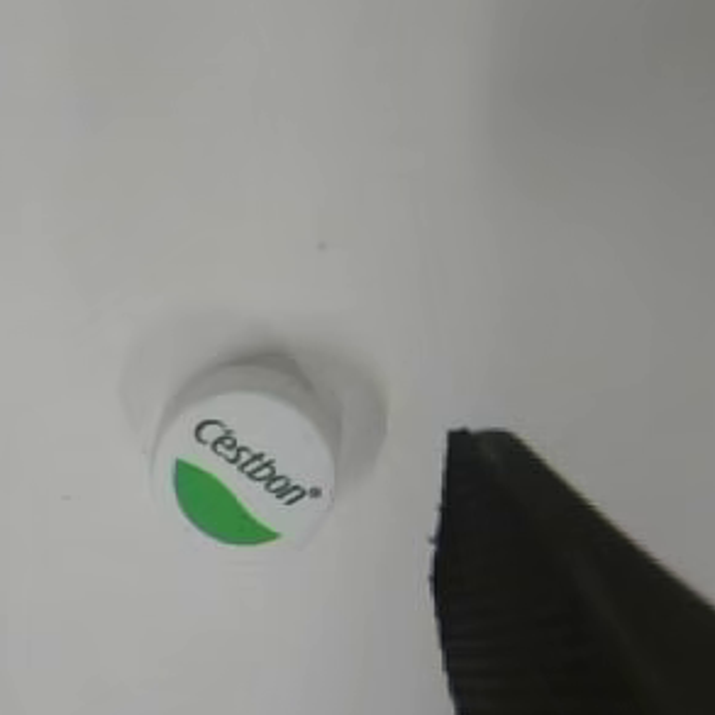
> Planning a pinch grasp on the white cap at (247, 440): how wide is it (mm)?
about 30 mm
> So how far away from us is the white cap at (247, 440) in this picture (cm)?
about 20.0 cm
